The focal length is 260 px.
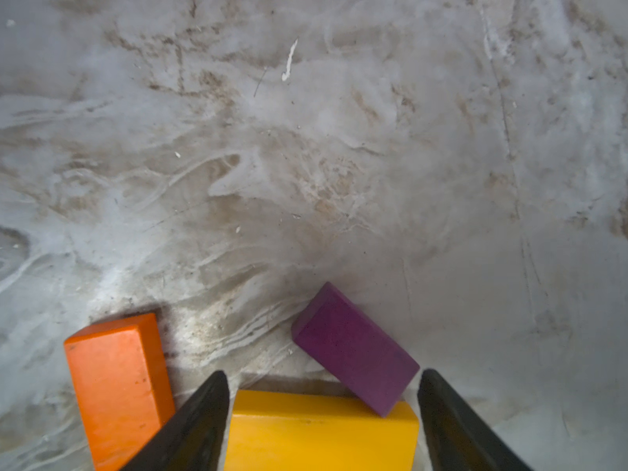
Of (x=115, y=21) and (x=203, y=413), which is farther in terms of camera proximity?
(x=115, y=21)

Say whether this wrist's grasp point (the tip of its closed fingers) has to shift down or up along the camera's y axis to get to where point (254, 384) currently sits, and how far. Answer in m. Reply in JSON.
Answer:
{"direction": "down", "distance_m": 0.019}

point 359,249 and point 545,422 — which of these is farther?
point 545,422

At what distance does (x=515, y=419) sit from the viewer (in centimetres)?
15.2

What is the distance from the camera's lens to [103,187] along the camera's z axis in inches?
4.66

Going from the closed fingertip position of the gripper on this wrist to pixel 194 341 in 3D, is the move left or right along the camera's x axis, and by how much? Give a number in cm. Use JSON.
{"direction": "left", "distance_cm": 6.1}

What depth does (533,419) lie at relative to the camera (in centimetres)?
15.4

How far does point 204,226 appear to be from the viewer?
0.124 m

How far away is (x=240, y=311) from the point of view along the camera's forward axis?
0.424 feet

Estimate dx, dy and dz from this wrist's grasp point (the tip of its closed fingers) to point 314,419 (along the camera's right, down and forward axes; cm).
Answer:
(-0.4, 2.9, 2.7)

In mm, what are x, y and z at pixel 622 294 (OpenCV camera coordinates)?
(190, 34, 154)

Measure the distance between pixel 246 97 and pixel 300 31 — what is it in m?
0.038

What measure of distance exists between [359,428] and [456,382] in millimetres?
63

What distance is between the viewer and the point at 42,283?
11.9 cm

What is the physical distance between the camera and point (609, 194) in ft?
0.483

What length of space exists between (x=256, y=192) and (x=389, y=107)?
0.076 meters

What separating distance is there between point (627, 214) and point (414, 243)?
13.7cm

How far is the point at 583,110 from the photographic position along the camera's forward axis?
141 millimetres

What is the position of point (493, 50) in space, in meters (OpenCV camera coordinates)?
(0.094, -0.090, 0.132)

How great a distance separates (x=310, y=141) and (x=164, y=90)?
0.217 feet

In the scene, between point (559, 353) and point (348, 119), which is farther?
point (559, 353)

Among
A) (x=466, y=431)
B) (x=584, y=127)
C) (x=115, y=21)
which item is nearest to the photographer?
(x=466, y=431)

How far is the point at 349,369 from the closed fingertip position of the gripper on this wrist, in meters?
0.030

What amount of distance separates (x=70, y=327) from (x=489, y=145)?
21.8cm

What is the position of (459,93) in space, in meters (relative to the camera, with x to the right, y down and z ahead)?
(0.075, -0.068, 0.132)

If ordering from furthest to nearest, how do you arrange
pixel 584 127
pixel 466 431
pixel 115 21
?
pixel 584 127 > pixel 115 21 > pixel 466 431

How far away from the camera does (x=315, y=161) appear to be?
0.127m
